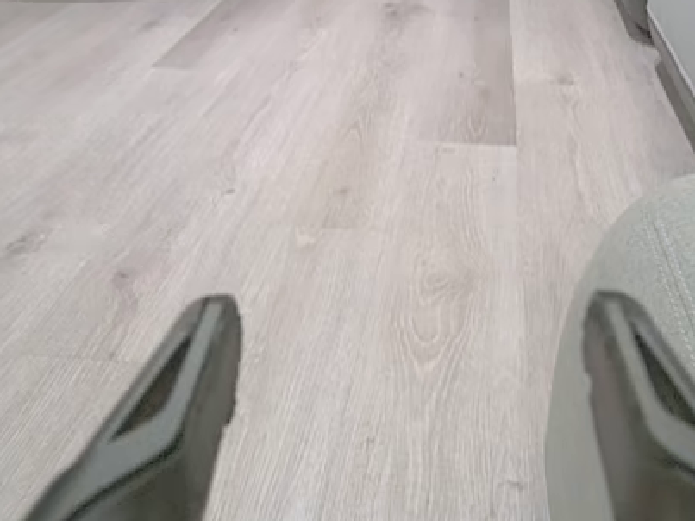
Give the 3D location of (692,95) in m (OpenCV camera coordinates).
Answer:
(0.533, -0.252, 1.277)

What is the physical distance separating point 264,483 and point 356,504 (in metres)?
0.086

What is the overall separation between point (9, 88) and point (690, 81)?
1.233 metres

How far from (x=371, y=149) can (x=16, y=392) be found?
26.57 inches

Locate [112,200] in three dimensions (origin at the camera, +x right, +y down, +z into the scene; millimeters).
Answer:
(-334, -87, 1262)

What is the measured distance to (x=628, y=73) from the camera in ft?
5.413

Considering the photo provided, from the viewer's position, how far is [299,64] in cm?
173.3

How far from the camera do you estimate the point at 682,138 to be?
1.385 m

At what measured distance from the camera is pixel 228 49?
1842mm

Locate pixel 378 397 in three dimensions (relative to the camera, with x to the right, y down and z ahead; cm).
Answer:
(3.4, 13.8, 88.9)

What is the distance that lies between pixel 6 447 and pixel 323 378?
30.8 centimetres

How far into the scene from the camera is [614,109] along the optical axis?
1.496 m

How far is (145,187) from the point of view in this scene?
51.09 inches

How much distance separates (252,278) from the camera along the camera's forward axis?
3.527ft

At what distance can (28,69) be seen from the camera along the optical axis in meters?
1.745

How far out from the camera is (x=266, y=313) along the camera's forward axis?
1016 mm
